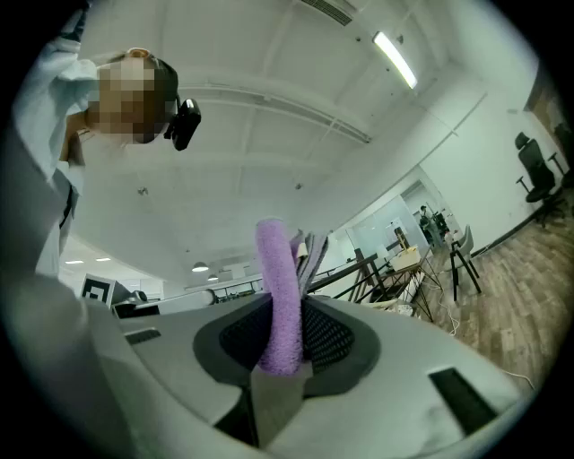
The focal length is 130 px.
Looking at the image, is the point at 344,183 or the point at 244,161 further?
the point at 344,183

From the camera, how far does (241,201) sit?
372.7cm

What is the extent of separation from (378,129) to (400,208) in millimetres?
2813

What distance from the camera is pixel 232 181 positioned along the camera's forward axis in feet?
9.820

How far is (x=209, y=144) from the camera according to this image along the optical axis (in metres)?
2.028

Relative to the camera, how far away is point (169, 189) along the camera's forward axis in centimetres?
243.0

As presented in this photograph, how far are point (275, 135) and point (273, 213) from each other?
2.912m

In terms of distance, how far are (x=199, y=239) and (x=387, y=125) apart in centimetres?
671.2

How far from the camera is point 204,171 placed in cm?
245.6

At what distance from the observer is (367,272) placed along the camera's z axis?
344.6cm

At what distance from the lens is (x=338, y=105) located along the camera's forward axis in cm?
183.0

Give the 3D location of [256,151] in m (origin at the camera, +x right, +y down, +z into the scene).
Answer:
(-0.640, -1.505, 2.537)

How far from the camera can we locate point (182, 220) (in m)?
3.414

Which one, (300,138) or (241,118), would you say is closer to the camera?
(241,118)

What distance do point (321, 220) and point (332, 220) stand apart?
1.557 feet

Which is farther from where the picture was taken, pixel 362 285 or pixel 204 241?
pixel 204 241

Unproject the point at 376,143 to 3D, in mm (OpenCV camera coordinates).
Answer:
(2101, -1940, 2593)
